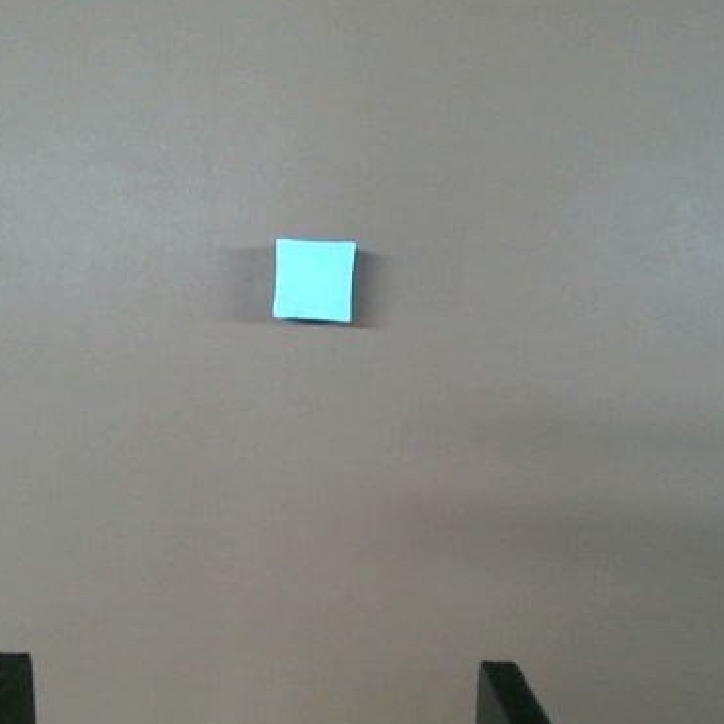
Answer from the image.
the small sky-blue foam-looking cube est. width:
2 in
